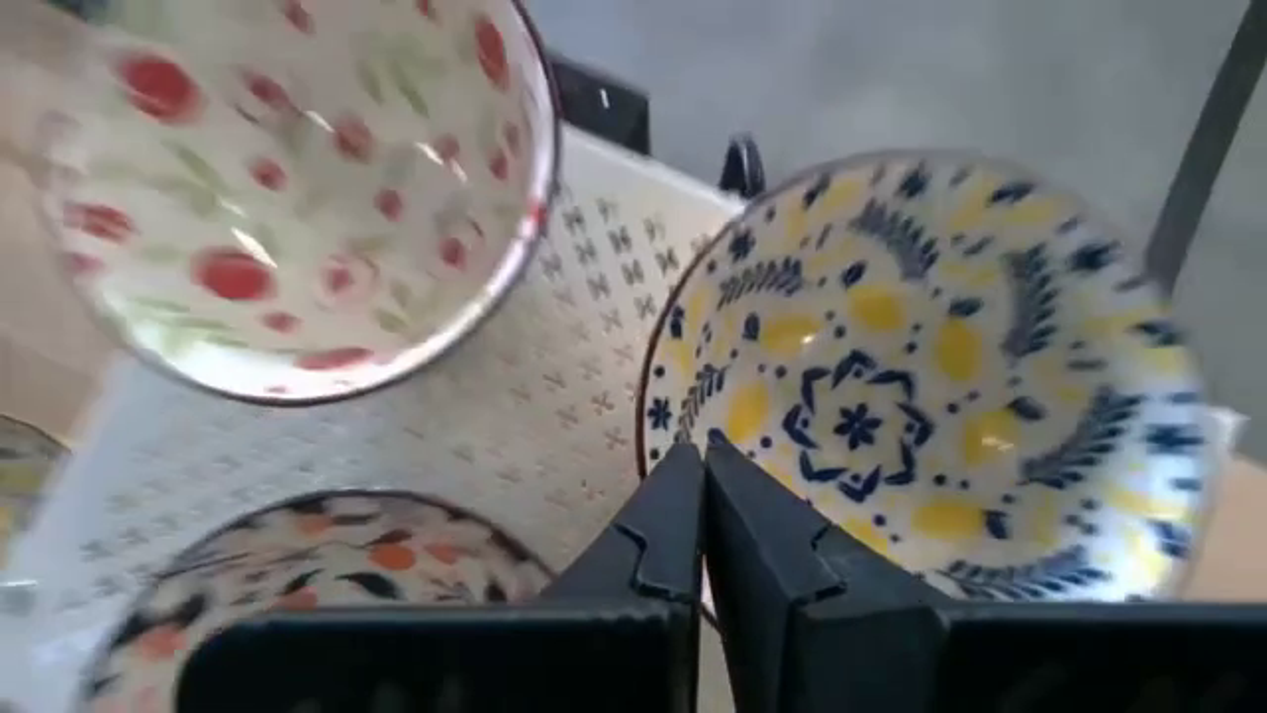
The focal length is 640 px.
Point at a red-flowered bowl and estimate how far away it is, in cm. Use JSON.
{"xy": [305, 149], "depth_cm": 19.2}
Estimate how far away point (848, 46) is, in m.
1.251
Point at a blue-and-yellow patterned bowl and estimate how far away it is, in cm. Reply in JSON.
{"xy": [917, 337], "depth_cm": 17.6}
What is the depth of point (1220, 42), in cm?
123.7
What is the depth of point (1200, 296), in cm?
117.1
